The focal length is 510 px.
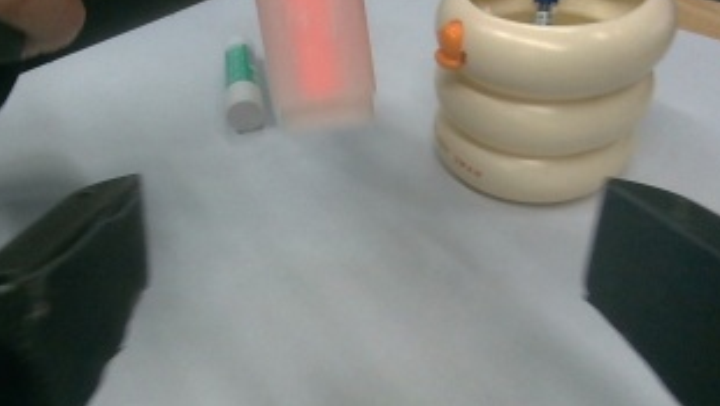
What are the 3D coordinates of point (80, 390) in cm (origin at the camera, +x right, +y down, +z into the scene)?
(-3.8, 2.6, 6.7)

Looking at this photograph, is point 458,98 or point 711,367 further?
point 458,98

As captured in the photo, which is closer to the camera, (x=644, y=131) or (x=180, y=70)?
(x=644, y=131)

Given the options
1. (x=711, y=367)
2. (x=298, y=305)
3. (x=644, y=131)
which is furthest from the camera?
(x=644, y=131)

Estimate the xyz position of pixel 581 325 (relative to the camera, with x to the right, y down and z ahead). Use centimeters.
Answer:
(9.3, 5.1, 22.5)

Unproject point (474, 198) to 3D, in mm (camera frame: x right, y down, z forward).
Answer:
(61, -3, 280)

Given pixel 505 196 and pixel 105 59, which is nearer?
pixel 505 196

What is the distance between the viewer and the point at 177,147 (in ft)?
1.10

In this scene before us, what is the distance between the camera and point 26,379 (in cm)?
5.9

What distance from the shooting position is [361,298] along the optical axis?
242 millimetres

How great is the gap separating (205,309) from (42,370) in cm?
19.1

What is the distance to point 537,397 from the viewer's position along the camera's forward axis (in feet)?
0.67

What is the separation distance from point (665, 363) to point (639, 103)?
189 mm

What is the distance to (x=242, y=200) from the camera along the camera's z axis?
0.29 metres

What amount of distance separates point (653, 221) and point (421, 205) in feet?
0.66

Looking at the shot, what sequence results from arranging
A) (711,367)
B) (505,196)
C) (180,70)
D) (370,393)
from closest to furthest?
1. (711,367)
2. (370,393)
3. (505,196)
4. (180,70)

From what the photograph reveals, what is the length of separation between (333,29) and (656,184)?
225 mm

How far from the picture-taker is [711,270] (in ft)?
0.23

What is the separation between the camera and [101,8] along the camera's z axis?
478 millimetres

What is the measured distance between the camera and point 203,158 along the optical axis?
1.063 feet

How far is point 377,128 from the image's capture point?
0.33 metres

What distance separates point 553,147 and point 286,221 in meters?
0.14

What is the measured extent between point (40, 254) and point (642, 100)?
248mm
